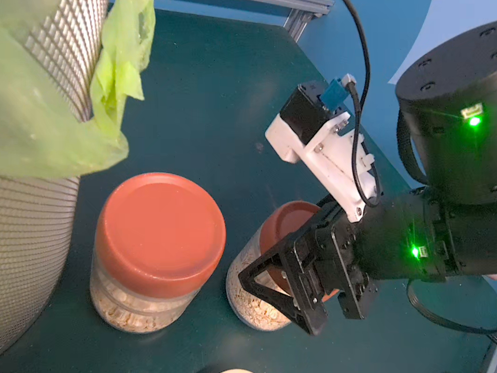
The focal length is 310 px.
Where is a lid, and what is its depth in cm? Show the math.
Position in the image: (159, 231)
Edge pixels: (103, 209), (218, 261)
Apparent size = √((218 - 103)² + (261 - 209)²) = 126 px
Physical size ≈ 7.5 cm
Distance = focal length · physical size / apparent size = 310 · 7.5 / 126 = 18.5 cm
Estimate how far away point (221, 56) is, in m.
0.521
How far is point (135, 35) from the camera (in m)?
0.129
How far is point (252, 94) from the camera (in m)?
0.506
